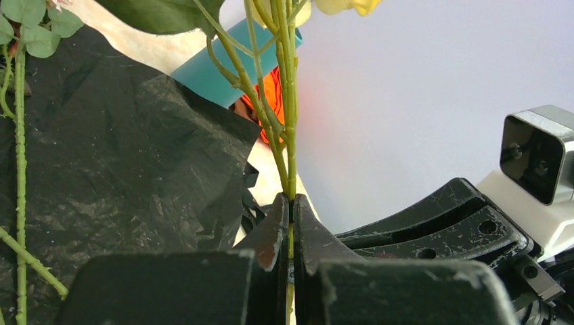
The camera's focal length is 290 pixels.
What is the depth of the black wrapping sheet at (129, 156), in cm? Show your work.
Real size ≈ 28.9 cm
Endpoints: (27, 157), (247, 155)
Size in pixels = √((247 − 27)² + (157 − 155)²) = 220 px
Distance from the camera = focal length × real size / size in pixels = 290 × 28.9 / 220 = 38.1 cm
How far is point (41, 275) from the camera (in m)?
0.22
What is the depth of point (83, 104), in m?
0.32
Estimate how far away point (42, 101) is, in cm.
28.5
